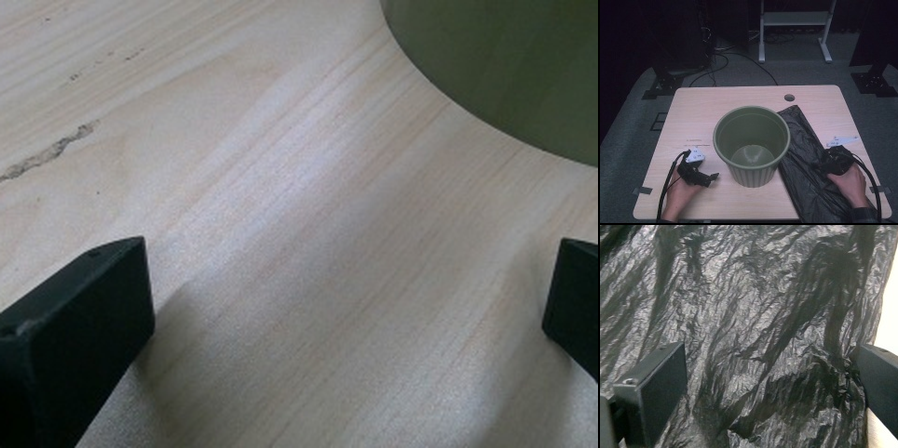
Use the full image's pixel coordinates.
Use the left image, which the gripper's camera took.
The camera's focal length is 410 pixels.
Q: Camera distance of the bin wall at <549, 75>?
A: Around 0.100m.
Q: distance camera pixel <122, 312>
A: Around 0.075m.
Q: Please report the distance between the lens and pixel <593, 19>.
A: Around 0.085m.
